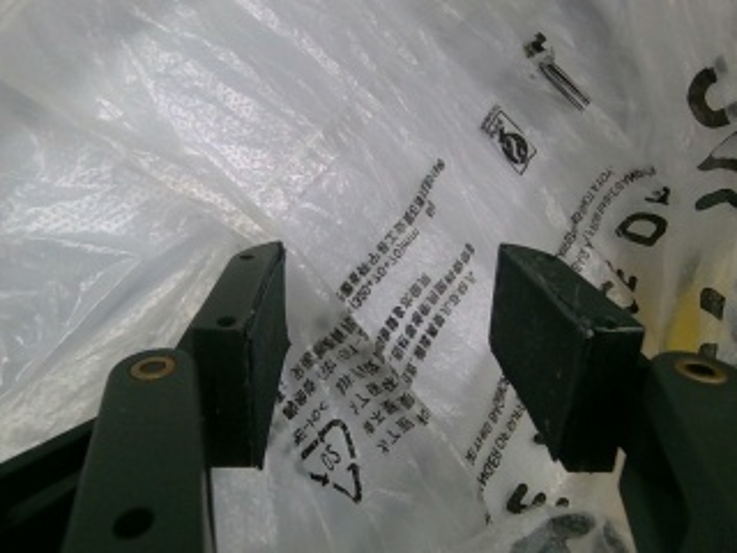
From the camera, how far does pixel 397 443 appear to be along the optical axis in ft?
0.425

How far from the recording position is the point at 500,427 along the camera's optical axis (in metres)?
0.145

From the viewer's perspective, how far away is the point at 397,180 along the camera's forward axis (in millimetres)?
152

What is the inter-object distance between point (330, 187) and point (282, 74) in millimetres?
35

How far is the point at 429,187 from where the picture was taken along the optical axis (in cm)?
15.7

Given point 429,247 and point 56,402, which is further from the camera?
point 429,247

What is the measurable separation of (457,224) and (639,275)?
87 millimetres

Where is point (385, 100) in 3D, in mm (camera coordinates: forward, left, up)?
(157, -5, 55)

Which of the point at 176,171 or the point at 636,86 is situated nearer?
the point at 176,171

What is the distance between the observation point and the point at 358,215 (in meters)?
0.142

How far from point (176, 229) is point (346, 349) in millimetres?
52

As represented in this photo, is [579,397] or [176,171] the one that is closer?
[579,397]

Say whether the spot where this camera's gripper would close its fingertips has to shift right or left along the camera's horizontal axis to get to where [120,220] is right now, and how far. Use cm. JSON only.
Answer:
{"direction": "left", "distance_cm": 6.0}

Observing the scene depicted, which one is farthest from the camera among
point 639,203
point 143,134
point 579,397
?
point 639,203

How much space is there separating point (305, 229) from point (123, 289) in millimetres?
48

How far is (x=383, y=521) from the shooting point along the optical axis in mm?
124

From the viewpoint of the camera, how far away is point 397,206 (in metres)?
0.150

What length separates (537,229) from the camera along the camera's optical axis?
182 mm

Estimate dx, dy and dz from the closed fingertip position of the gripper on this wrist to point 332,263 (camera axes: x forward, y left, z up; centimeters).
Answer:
(2.3, 1.3, 0.5)

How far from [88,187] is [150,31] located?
0.148ft

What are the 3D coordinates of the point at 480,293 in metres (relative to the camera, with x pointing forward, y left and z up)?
(0.156, -0.034, -0.005)

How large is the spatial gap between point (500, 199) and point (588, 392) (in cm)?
10.4

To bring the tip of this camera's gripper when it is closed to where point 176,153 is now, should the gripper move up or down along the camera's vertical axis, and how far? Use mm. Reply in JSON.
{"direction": "up", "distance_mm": 32}

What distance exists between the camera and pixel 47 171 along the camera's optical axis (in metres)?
0.106

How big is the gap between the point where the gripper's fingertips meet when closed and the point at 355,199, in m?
0.040

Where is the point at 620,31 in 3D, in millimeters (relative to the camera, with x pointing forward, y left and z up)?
(230, -113, 111)

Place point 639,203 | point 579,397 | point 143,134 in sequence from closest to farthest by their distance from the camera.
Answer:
point 579,397 → point 143,134 → point 639,203
